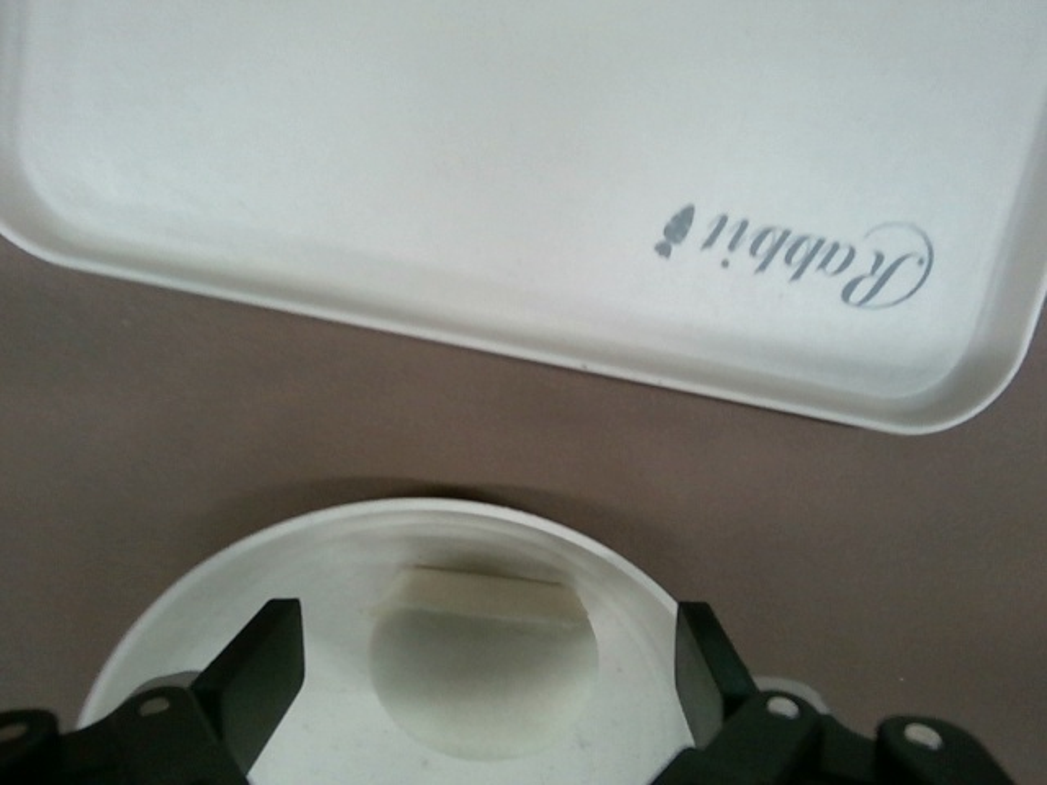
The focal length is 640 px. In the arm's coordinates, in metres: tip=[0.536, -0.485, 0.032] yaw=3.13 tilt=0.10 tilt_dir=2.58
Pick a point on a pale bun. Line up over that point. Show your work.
Pale bun: pixel (483, 695)
Where the gripper would land: (488, 619)
Offset right in the picture ≈ -0.002 m
Offset up in the picture ≈ -0.023 m
Picture right, in the arm's axes = (cos(yaw), sin(yaw)) = (cos(3.13), sin(3.13)) = (-1.000, 0.012)
Picture up, in the arm's axes = (-sin(yaw), cos(yaw)) = (-0.012, -1.000)
Move = offset right × picture right + offset up × picture up = -0.002 × (-1.000, 0.012) + (-0.023) × (-0.012, -1.000) = (0.002, 0.023) m
Goal = tip + move = (0.536, -0.485) + (0.002, 0.023) = (0.538, -0.462) m
Length of the move = √(0.002² + 0.023²) = 0.023 m
Already lined up (within 0.02 m)? 0.023 ≥ 0.02, so no
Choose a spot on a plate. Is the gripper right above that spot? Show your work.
Plate: pixel (182, 628)
Where the gripper would land: (488, 619)
Offset right in the picture ≈ -0.086 m
Offset up in the picture ≈ -0.003 m
Picture right, in the arm's axes = (cos(yaw), sin(yaw)) = (cos(3.13), sin(3.13)) = (-1.000, 0.012)
Picture up, in the arm's axes = (-sin(yaw), cos(yaw)) = (-0.012, -1.000)
Move = offset right × picture right + offset up × picture up = -0.086 × (-1.000, 0.012) + (-0.003) × (-0.012, -1.000) = (0.086, 0.002) m
Goal = tip + move = (0.536, -0.485) + (0.086, 0.002) = (0.622, -0.483) m
Length of the move = √(0.086² + 0.002²) = 0.086 m
Lined up (within 0.02 m)? 0.086 ≥ 0.02, so no
